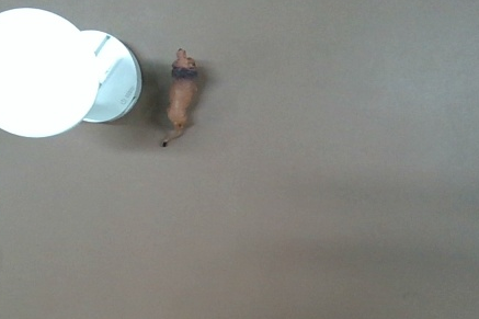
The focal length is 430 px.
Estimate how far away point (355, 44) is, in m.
0.584
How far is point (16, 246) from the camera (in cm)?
65.5
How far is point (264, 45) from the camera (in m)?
0.585
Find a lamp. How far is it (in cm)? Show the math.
Pixel: (40, 75)
Edges: (28, 136), (70, 24)
Apparent size = √((70 - 28)² + (136 - 24)²) = 120 px
Physical size ≈ 11.1 cm
Depth = focal length × physical size / apparent size = 430 × 11.1 / 120 = 39.8 cm
